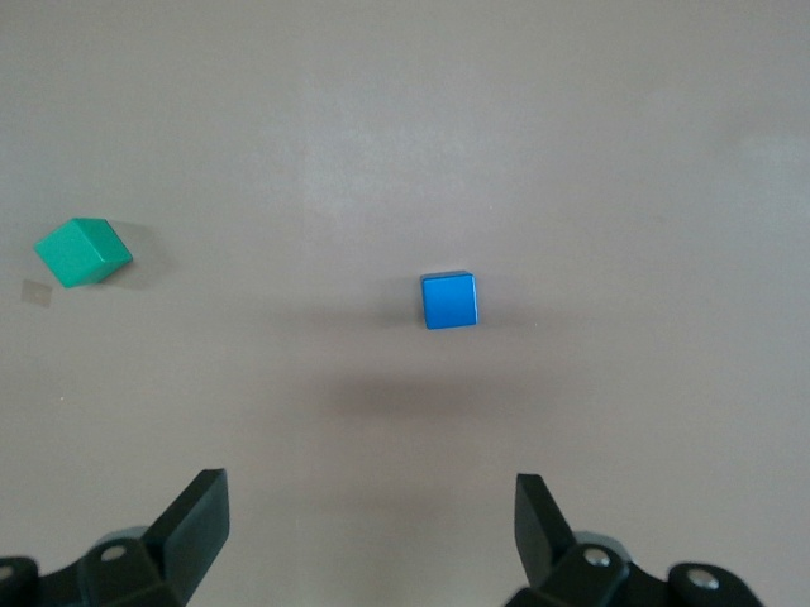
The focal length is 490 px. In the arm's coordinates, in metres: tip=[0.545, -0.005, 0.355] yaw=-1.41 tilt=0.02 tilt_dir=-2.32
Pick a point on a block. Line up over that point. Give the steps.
Block: pixel (82, 252)
Going straight down, the gripper lands at: (390, 317)
Gap right in the image ≈ -0.285 m
Gap up in the image ≈ 0.075 m
Image right, in the arm's axes = (cos(yaw), sin(yaw)) = (cos(-1.41), sin(-1.41)) = (0.160, -0.987)
Image up, in the arm's axes = (-sin(yaw), cos(yaw)) = (0.987, 0.160)
Move = gap right * image right + gap up * image up = -0.285 * (0.160, -0.987) + 0.075 * (0.987, 0.160) = (0.028, 0.293) m
New position = tip + move = (0.545, -0.005) + (0.028, 0.293) = (0.573, 0.288) m
Length of the move = sqrt(0.028^2 + 0.293^2) = 0.294 m
Lined up already (within 0.02 m)? 0.294 >= 0.02, so no
